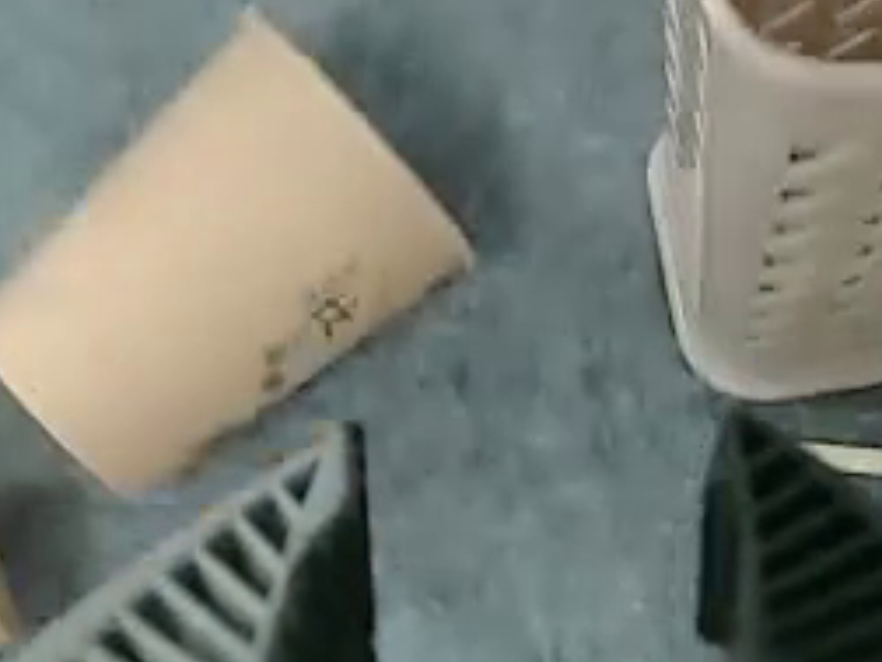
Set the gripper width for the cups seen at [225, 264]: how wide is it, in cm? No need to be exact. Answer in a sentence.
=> From the image, the width of the cups seen at [225, 264] is estimated at 6 cm.
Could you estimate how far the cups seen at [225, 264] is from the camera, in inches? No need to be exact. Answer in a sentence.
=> In this image, the depth of the cups seen at [225, 264] is roughly 13 in.
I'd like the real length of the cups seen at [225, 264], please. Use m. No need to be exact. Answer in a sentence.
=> The actual length of the cups seen at [225, 264] is close to 0.09 m.
